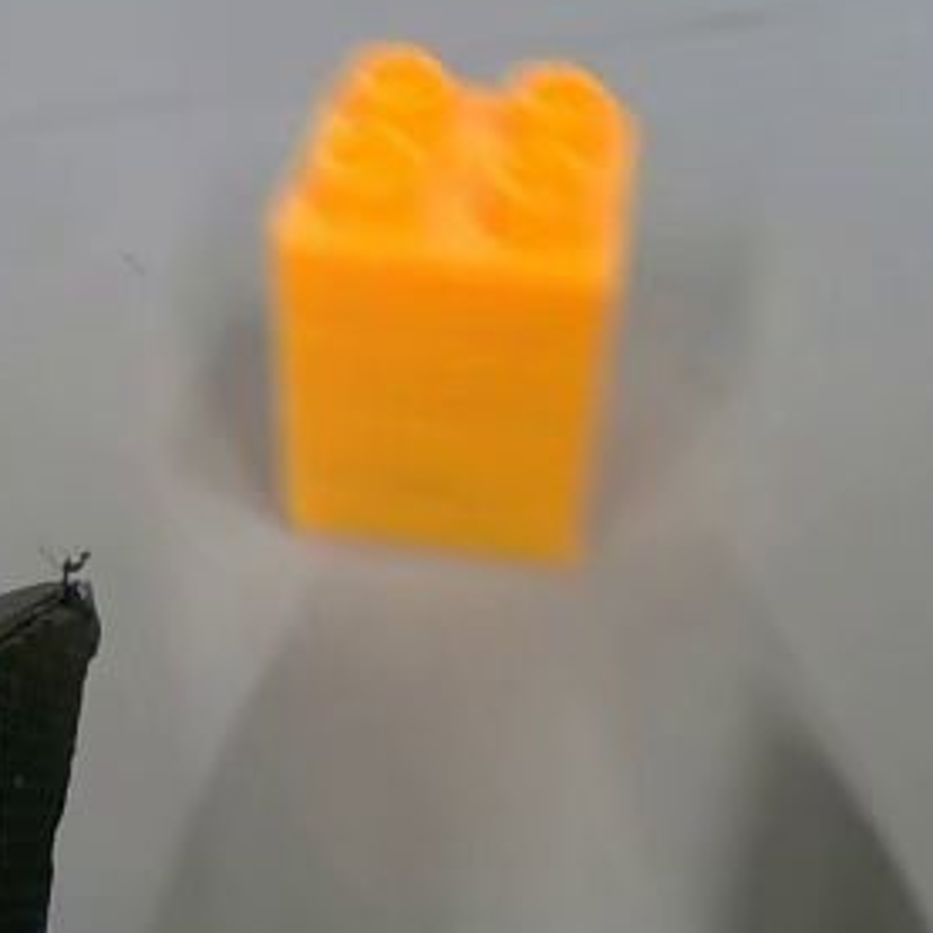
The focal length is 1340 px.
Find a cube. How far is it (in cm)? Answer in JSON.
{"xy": [456, 301], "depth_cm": 12.3}
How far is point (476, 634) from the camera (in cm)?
13.9
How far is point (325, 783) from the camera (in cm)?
12.5
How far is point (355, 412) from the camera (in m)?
0.133
